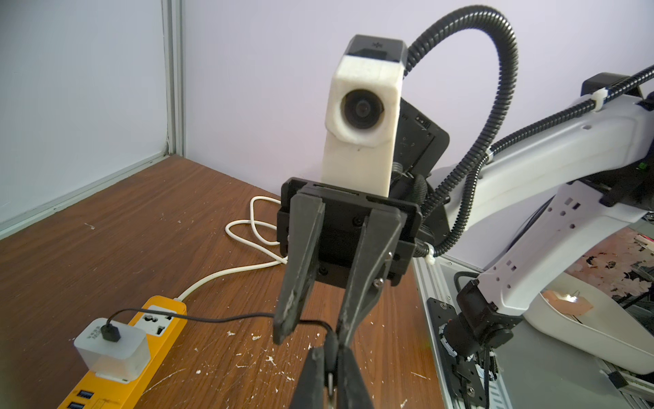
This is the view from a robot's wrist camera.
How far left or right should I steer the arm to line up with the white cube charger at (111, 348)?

Maybe 20.5 cm left.

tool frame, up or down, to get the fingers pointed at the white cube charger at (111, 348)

You'd move down.

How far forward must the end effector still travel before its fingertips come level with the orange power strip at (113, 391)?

About 7.2 cm, forward only.

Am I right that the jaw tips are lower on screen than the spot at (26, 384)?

No.

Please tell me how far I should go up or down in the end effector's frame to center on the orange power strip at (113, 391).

Move 16.0 cm down.

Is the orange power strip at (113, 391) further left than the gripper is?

Yes

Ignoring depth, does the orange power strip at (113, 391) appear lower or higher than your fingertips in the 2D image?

The orange power strip at (113, 391) is lower in the 2D image.

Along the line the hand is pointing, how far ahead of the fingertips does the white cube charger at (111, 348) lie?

Approximately 8.1 cm.

